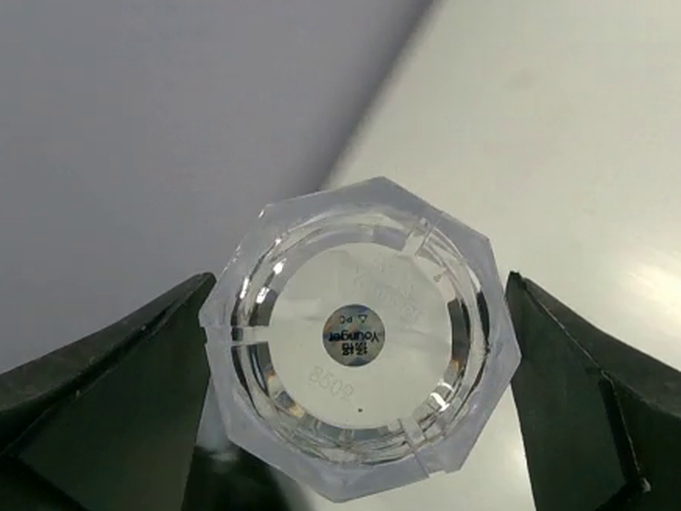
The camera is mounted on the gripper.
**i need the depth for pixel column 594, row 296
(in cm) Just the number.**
50.4

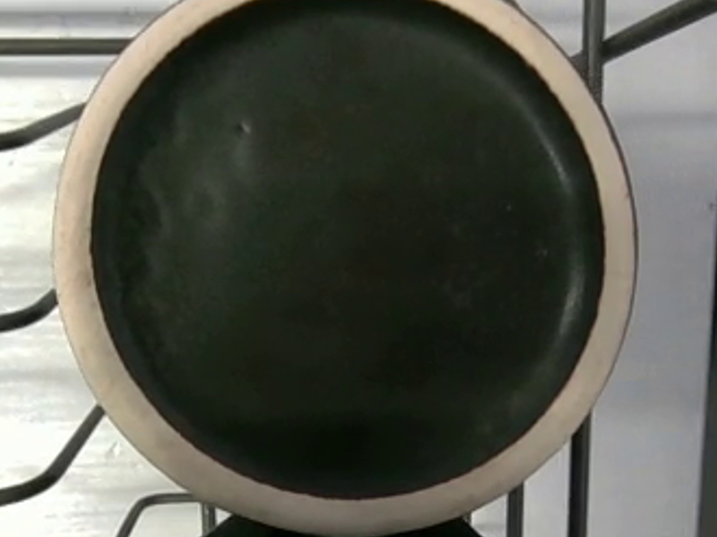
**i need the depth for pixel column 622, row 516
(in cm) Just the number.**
22.6

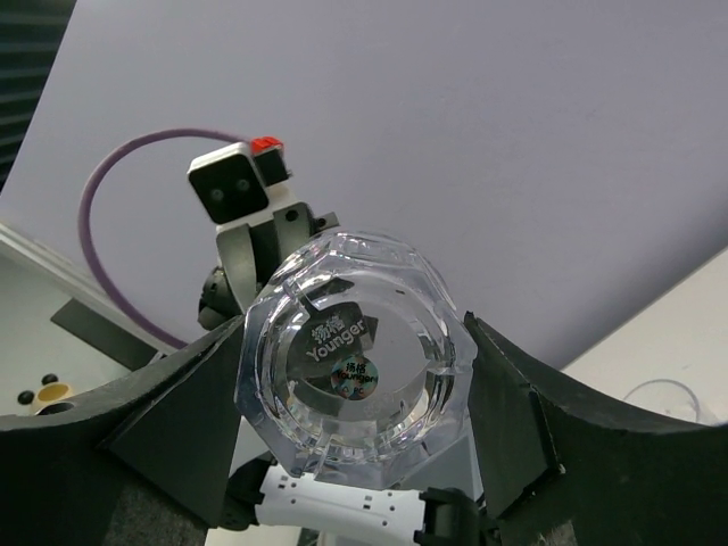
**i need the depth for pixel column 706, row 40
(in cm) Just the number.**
52.4

